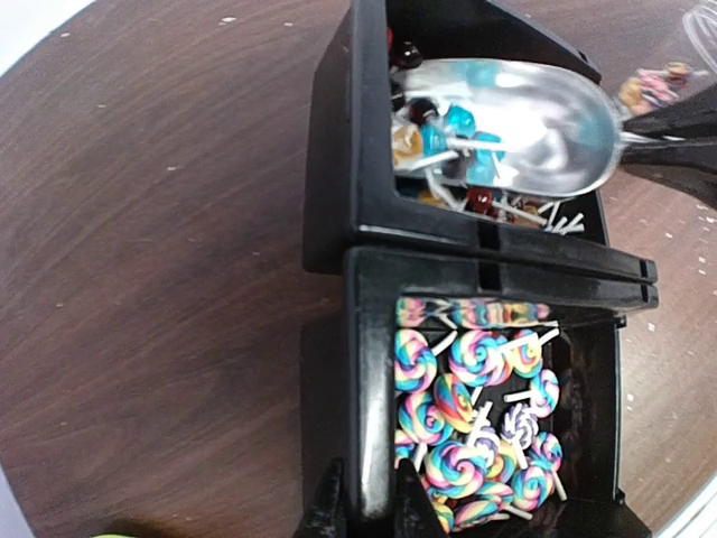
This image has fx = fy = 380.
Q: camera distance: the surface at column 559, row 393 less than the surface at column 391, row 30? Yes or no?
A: no
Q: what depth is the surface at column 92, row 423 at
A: around 199 millimetres
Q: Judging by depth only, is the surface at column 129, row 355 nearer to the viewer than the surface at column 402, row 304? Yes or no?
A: no
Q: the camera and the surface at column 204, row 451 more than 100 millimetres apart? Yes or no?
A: yes
